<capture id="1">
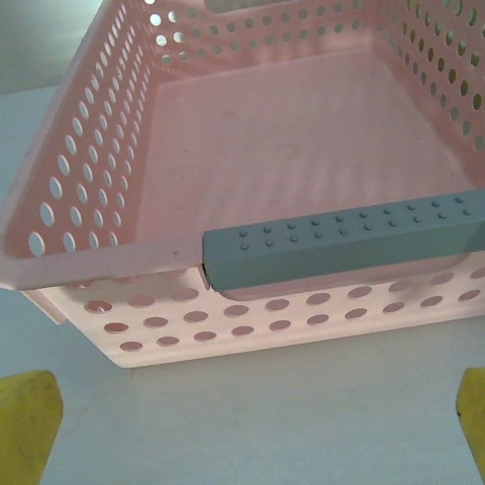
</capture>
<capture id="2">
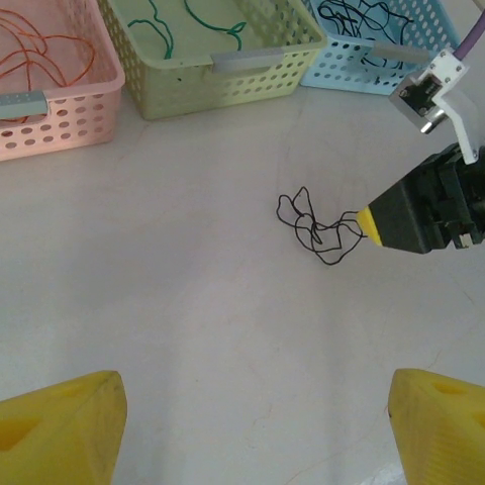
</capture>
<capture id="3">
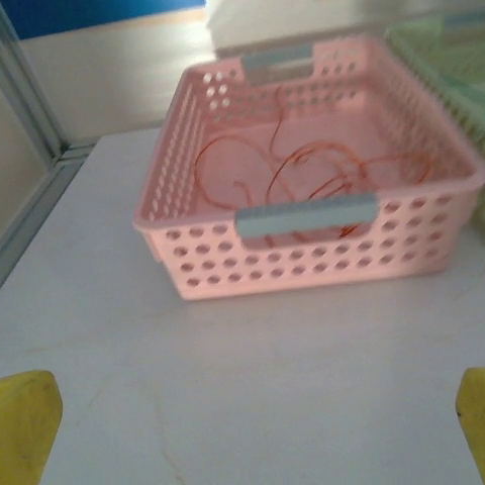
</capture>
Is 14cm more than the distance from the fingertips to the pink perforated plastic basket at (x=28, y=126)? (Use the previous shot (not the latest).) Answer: no
